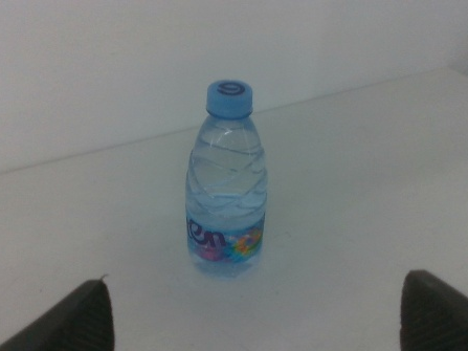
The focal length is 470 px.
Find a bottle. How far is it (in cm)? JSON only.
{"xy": [229, 183], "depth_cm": 33.2}
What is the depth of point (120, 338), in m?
0.363
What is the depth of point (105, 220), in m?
0.482
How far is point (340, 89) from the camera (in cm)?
70.2
